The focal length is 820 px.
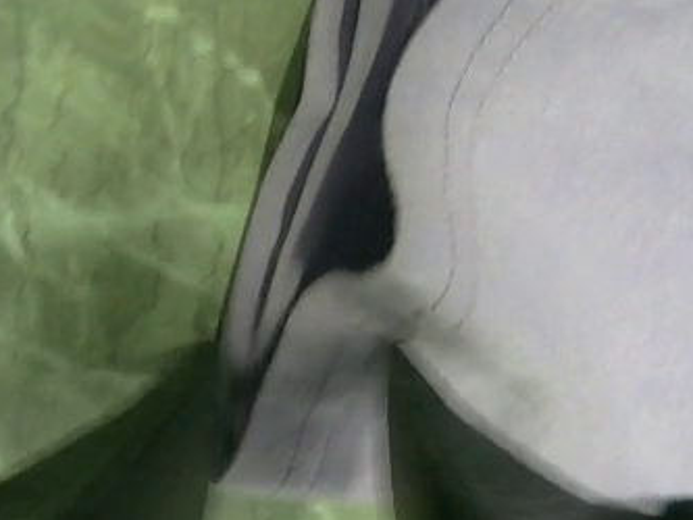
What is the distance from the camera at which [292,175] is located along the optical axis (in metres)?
0.14

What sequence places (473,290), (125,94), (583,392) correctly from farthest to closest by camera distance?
1. (583,392)
2. (473,290)
3. (125,94)

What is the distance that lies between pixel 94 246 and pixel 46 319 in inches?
0.63

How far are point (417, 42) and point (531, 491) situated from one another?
0.240ft

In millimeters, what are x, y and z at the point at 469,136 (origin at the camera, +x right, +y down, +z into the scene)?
(20, -21, 137)

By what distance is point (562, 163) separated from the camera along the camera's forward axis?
5.87 inches

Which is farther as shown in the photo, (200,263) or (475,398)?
(475,398)

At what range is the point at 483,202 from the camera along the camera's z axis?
0.485 feet

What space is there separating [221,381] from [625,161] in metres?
0.09

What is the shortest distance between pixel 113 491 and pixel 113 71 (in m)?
0.07

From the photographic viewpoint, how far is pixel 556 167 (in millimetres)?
149

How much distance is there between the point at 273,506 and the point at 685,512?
0.15 meters

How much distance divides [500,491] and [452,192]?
0.07 metres

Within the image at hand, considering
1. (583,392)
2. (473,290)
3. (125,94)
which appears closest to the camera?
(125,94)

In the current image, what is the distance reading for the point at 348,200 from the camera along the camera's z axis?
5.41 inches

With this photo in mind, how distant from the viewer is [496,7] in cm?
12.8

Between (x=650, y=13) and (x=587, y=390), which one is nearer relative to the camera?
(x=650, y=13)

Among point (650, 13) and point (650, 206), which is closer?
point (650, 13)

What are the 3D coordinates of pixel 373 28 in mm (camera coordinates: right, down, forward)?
(4, -37, 130)

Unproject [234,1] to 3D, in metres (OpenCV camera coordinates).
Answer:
(-0.017, -0.040, 0.125)

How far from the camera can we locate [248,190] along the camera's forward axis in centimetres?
13.9

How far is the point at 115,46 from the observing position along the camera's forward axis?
0.403 feet

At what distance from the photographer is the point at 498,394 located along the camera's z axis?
0.17m
